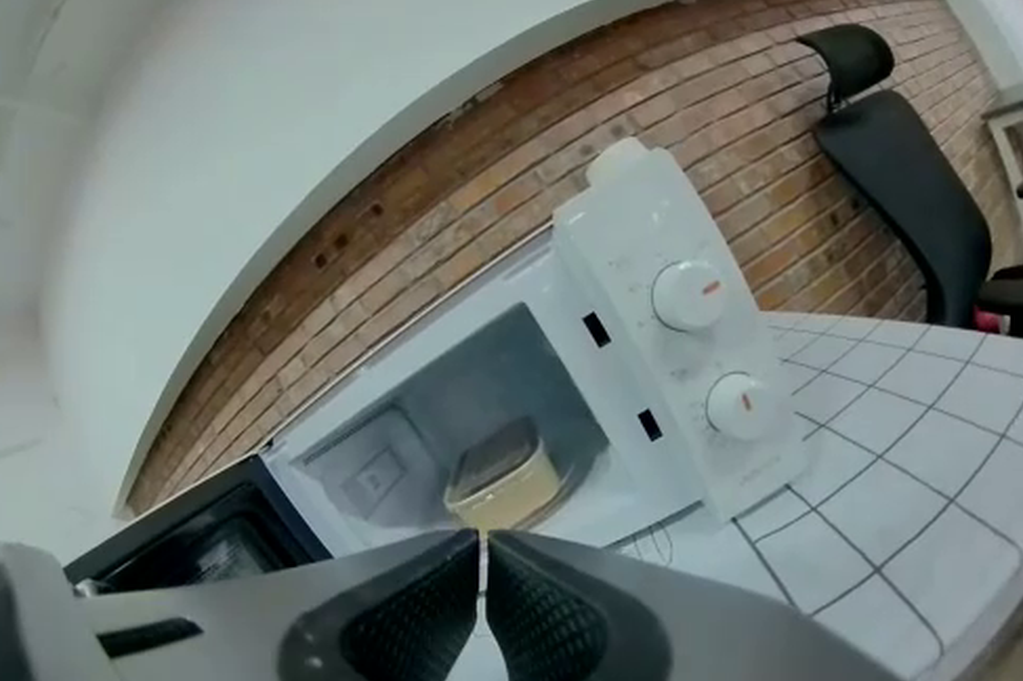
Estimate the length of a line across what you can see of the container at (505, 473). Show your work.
Real span ≈ 10.9 cm
Edges: (452, 514), (548, 453)
Span in the image = √((548 − 452)² + (514 − 453)²) = 114 px
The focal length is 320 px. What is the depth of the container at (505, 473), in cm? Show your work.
Depth = focal length × real span / span in the image = 320 × 10.9 / 114 = 30.6 cm
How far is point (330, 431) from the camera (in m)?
0.268
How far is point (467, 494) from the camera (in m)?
0.291
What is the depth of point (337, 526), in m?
0.303
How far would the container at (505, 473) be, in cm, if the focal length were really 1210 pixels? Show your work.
Depth = focal length × real span / span in the image = 1210 × 10.9 / 114 = 115.7 cm
